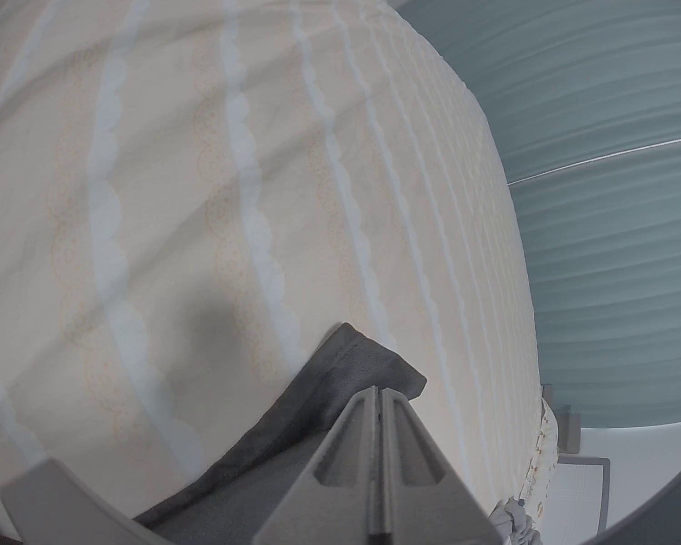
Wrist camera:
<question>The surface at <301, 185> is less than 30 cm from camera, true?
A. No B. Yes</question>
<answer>B. Yes</answer>
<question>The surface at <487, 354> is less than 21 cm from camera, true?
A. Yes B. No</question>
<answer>B. No</answer>
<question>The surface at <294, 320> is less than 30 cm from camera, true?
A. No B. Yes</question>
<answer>B. Yes</answer>
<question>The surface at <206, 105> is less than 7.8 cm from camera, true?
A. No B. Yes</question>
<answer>A. No</answer>
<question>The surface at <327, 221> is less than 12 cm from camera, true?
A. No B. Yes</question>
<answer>A. No</answer>
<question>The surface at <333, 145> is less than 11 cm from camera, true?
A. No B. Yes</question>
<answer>A. No</answer>
